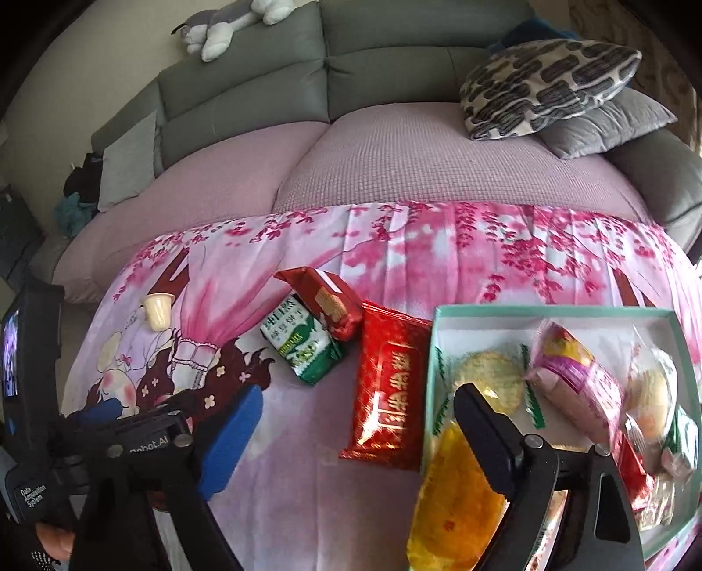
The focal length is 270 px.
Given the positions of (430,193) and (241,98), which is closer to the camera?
(430,193)

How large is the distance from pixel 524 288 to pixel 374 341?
0.15 metres

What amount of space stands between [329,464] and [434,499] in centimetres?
8.8

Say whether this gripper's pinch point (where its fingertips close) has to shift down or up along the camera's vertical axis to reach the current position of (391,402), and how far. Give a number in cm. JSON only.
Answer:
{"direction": "down", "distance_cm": 2.3}

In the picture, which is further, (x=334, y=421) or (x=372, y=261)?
(x=372, y=261)

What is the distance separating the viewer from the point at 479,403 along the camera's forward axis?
91 millimetres

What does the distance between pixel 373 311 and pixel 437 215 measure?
0.16 metres

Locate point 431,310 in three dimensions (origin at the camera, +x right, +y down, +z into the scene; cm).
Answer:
(6.3, 0.1, 22.3)

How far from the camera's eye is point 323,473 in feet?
0.54

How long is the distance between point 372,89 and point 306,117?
0.23 meters

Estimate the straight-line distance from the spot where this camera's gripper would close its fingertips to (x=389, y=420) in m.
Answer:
0.05

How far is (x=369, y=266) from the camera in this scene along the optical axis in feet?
0.86

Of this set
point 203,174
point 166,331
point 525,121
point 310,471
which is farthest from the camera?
point 203,174

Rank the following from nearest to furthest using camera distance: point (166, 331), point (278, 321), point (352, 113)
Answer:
point (278, 321) → point (166, 331) → point (352, 113)

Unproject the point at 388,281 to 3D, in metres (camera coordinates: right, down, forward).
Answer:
(0.030, -0.026, 0.247)

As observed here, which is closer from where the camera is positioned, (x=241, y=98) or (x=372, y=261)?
(x=372, y=261)

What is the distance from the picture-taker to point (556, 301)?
201mm

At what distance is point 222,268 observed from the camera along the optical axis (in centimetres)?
30.1

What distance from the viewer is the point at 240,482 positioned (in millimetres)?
165

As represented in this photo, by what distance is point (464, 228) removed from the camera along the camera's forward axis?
0.27m

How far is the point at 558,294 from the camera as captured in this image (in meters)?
0.20

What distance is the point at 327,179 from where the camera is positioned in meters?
0.40

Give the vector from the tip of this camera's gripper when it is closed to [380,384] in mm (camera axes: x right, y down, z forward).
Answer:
(15, 12, 44)

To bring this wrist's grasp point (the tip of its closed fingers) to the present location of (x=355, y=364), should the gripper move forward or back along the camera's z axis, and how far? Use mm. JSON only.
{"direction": "forward", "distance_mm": 79}

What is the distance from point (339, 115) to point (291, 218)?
0.62m

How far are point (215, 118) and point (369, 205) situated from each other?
839 millimetres

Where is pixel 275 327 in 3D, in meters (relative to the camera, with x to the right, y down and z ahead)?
(-0.066, 0.015, 0.214)
